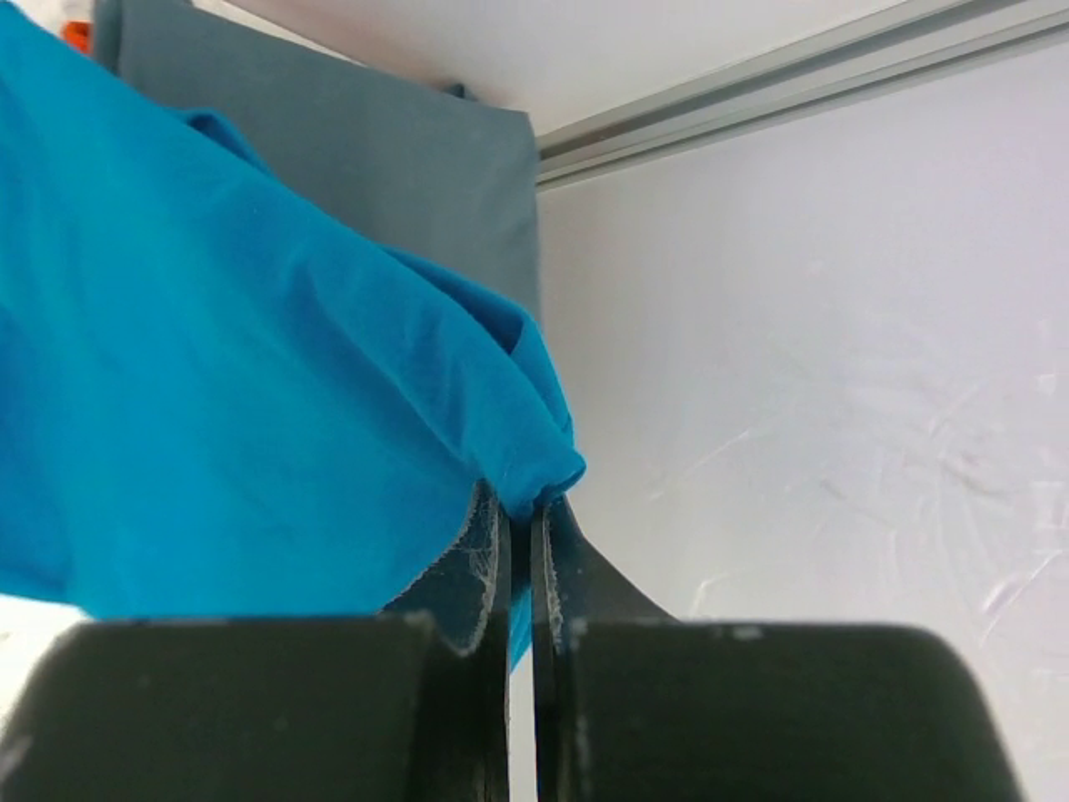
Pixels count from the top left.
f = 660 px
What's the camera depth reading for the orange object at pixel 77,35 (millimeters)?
~271 millimeters

